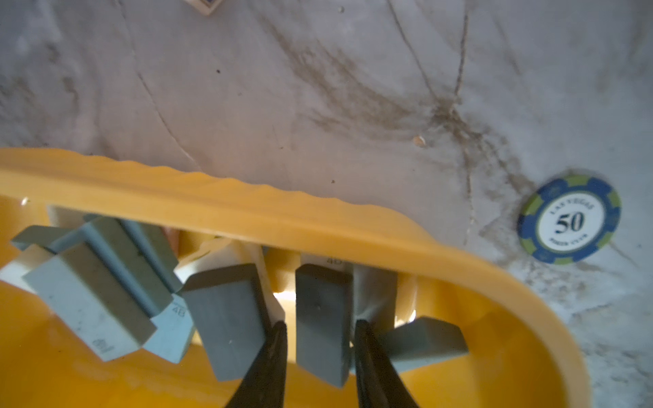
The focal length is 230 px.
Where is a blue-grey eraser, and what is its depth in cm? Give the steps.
Position in the image: (73, 282)
Endpoints: (66, 325), (117, 281)
Span in pixels = √((117 − 66)² + (325 − 281)²) = 67 px
True span ≈ 2.5 cm
Depth = focal length × true span / span in pixels = 230 × 2.5 / 67 = 8.6 cm
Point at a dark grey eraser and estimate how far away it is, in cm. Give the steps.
Position in the image: (323, 285)
Endpoints: (323, 267), (323, 380)
Span in pixels = 380 − 267 = 113 px
True span ≈ 4.7 cm
Depth = focal length × true span / span in pixels = 230 × 4.7 / 113 = 9.6 cm
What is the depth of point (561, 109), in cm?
9.3
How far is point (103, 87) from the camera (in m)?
0.105
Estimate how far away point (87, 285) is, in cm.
8.3
